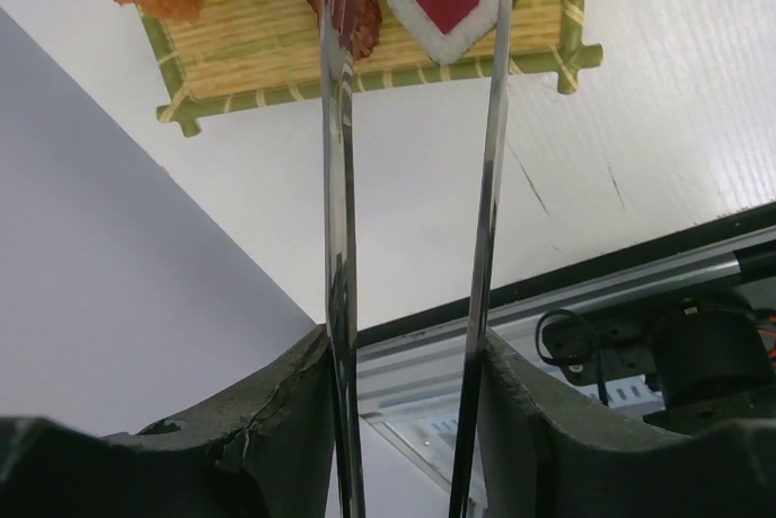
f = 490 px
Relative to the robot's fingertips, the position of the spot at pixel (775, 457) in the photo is lower.
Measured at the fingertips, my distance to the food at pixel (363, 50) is 147 mm.
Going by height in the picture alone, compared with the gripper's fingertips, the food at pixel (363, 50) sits higher.
